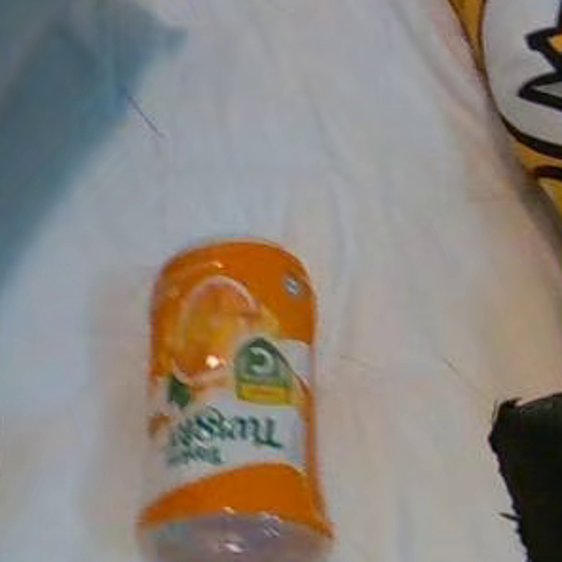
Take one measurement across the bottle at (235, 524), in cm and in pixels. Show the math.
Actual span ~ 5.1 cm
Edges: (139, 524), (329, 524)
Span in the image = 329 - 139 = 190 px
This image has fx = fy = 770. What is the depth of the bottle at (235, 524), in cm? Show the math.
Distance = focal length * actual span / span in the image = 770 * 5.1 / 190 = 20.7 cm
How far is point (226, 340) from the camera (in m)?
0.225
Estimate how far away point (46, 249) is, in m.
0.301
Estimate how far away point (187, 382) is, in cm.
22.4
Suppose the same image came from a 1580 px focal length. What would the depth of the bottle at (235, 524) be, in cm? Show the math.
Distance = focal length * actual span / span in the image = 1580 * 5.1 / 190 = 42.4 cm
